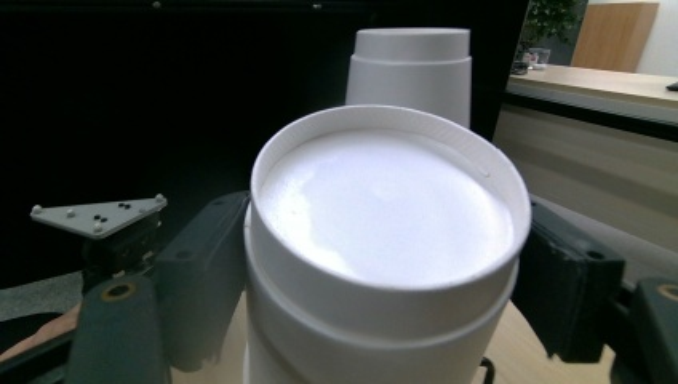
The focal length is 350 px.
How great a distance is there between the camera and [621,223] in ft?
4.238

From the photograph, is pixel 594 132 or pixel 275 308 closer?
pixel 275 308

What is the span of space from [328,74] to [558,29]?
3591 mm

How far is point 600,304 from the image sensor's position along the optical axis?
71 millimetres

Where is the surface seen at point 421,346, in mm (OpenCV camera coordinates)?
(15, 29, 64)

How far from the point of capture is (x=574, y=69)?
170.4 centimetres

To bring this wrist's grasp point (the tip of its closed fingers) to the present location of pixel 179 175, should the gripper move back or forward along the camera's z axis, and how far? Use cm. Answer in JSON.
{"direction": "forward", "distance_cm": 116.0}

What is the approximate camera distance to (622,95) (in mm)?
1186

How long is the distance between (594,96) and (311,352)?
5.088 feet

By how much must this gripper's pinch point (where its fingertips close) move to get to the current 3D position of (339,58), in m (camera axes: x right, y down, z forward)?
(-0.003, -0.514, 1.214)

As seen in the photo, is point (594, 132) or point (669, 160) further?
point (594, 132)

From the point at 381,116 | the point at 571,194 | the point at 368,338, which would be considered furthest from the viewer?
the point at 571,194

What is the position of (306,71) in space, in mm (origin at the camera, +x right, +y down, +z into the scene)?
(-120, -447, 1291)

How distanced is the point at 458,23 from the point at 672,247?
1.068 meters

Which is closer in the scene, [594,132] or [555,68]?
[594,132]

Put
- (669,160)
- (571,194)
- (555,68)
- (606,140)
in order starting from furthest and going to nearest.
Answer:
(555,68) → (571,194) → (606,140) → (669,160)

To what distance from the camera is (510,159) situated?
1.620 m

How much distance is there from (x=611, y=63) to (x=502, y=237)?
14.567ft

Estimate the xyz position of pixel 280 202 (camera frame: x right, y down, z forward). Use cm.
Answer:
(-1.3, 0.3, 7.9)

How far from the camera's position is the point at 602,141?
4.265ft

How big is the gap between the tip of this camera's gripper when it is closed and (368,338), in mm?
52

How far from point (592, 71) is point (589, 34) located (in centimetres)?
252.8

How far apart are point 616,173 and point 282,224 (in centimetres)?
159.5

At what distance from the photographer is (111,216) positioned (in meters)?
0.270

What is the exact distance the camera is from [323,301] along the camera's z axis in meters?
0.063

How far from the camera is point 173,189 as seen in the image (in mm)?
1290

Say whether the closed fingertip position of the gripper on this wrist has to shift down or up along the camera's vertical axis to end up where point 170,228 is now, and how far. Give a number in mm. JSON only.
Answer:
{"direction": "down", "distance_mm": 137}
